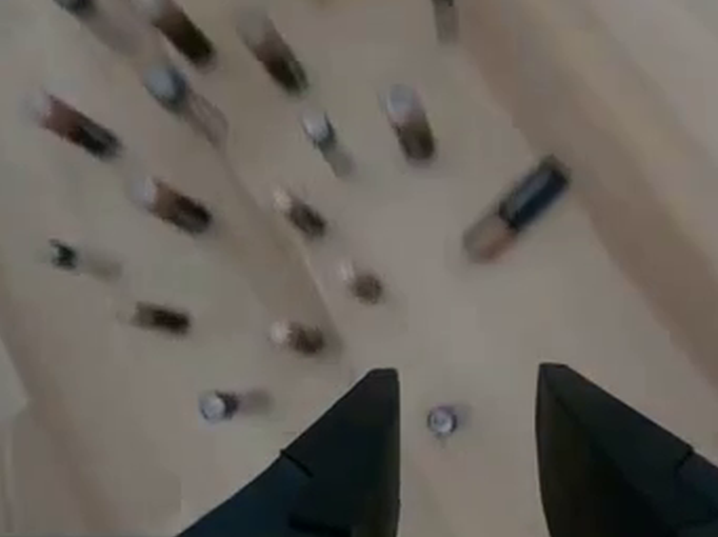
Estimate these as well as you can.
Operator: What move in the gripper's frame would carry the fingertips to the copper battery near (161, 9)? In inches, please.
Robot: Left: 4.1 in, up: 2.4 in, forward: 8.0 in
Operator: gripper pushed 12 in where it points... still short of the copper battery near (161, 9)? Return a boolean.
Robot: False
